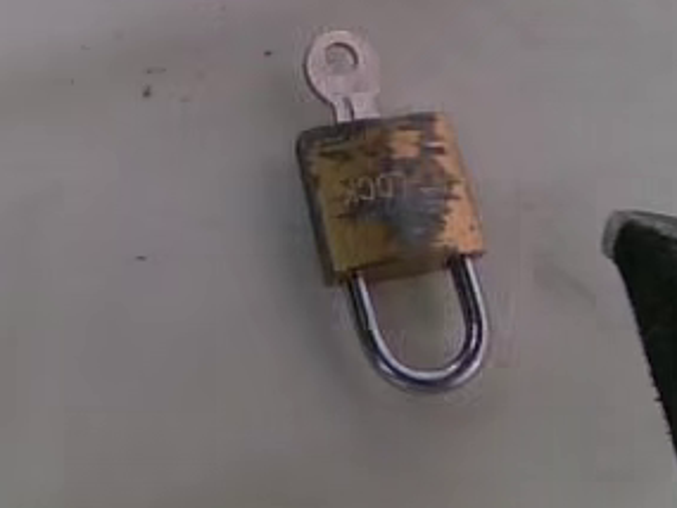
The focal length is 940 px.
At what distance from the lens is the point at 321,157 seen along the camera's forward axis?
14.2 cm

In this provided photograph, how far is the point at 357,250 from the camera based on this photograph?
137 mm

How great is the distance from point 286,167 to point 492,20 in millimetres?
44

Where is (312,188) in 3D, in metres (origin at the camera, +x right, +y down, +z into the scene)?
(-0.004, -0.010, 0.141)

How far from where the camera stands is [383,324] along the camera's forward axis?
0.456 feet

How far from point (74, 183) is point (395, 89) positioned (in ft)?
0.174

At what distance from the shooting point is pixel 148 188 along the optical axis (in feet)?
0.454

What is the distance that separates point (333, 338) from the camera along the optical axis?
0.136 m

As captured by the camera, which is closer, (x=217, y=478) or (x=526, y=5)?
(x=217, y=478)

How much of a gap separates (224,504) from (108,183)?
5.0 centimetres

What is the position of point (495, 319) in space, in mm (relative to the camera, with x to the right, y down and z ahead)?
(22, 9, 140)

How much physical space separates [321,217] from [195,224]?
19 mm

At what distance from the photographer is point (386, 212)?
13.8cm

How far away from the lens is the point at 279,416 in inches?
5.10

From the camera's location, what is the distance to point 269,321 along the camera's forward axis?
0.135m

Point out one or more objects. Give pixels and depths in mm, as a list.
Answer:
- brass padlock (388, 198): 139 mm
- small silvery key (340, 72): 151 mm
